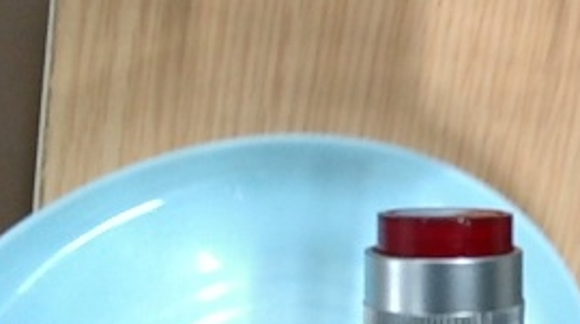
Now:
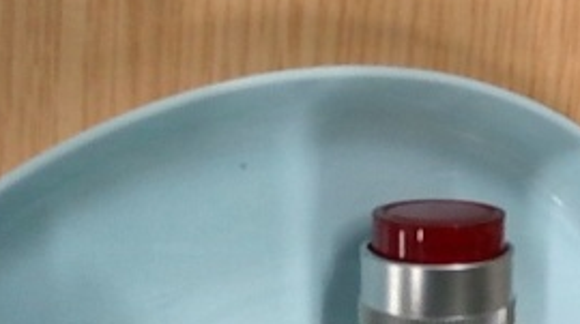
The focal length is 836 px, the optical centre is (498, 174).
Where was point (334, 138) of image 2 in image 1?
[294, 179]
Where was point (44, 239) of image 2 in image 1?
[85, 235]
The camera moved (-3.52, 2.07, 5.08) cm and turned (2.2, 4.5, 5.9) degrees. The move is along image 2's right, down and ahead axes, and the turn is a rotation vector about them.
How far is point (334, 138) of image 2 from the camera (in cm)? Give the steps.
Same point in image 1: (294, 179)
Lens distortion: small
Corrected for the turn = (294, 179) rotated by (-2.2, -4.5, -5.9) degrees = (226, 236)
Disparity in x = 226 - 334 = -108 px
Pixels from centre = 226 - 498 = -272 px
Depth = (focal length × move right - pixels from centre × move ahead) / disparity = (836 × (-3.52) - (-272) × 5.08) / (-108) = (-2942.72 - (-1381.76)) / (-108) = -1560.96 / (-108) = 14.5 cm
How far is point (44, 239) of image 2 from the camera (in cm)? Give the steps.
Same point in image 1: (85, 235)
Lens distortion: small
Corrected for the turn = (85, 235) rotated by (-2.2, -4.5, -5.9) degrees = (8, 318)
Disparity in y = 318 - 239 = 79 px
Pixels from centre = 318 - 174 = 144 px
Depth = (focal length × move down - pixels from centre × move ahead) / disparity = (836 × 2.07 - 144 × 5.08) / 79 = (1730.52 - 731.52) / 79 = 999 / 79 = 12.6 cm
